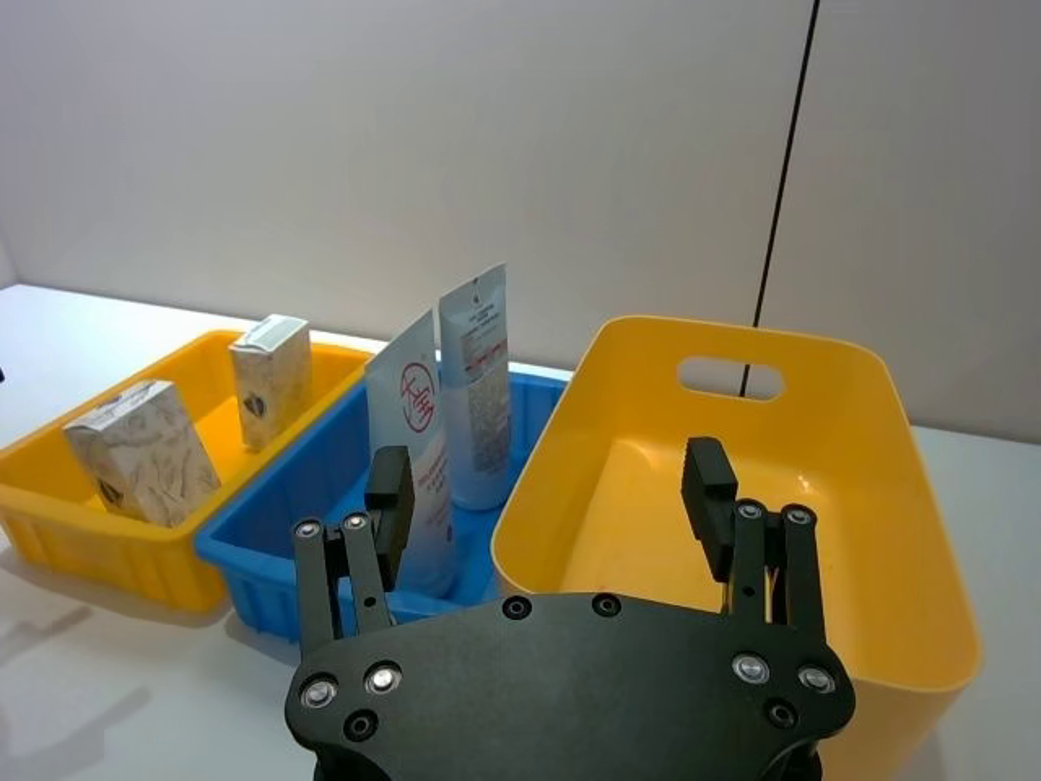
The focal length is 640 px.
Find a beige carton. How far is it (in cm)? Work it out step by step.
Pixel: (269, 376)
Endpoints: (234, 386), (311, 379)
Size in the image = √((311 − 234)² + (386 − 379)²) = 77 px
Real size ≈ 6.1 cm
Depth = focal length × real size / size in the image = 640 × 6.1 / 77 = 50.7 cm
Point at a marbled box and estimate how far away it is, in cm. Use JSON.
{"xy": [142, 453], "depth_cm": 39.3}
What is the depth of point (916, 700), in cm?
20.3
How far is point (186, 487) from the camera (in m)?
0.43
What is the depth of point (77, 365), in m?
0.66
